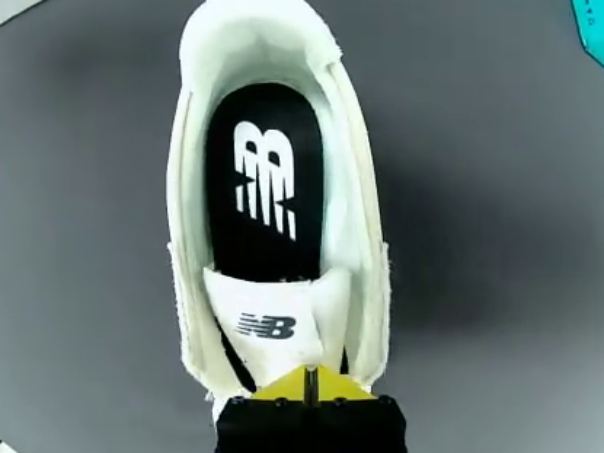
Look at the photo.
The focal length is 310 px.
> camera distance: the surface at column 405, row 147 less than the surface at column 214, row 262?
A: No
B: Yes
A
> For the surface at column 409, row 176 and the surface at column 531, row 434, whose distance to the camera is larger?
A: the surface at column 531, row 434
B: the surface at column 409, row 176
A
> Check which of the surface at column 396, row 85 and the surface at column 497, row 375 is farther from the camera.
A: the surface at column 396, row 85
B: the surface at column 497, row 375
B
